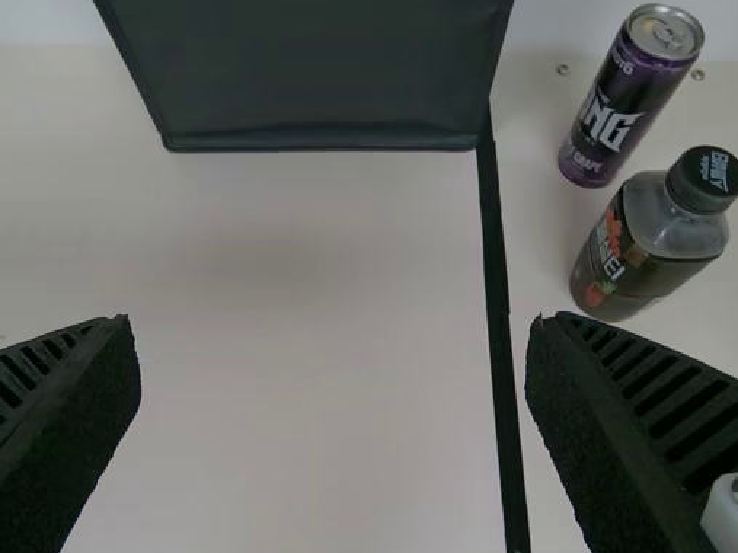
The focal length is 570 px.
A puck slides from the bottle at 661,229 horizontally toward the left border of the image. Will it go over the image's central vertical line? Answer: Yes.
Should the operator aim the camera further left or right to frame the cap at 708,178 in the middle? Answer: Right.
If the bottle at 661,229 were slid sideways to the farther side edge of the photo, which edge would it reach, left or right? Answer: Left.
For a product photo, which of the cap at 708,178 or the bottle at 661,229 would fit in the smaller light tent? Answer: The cap.
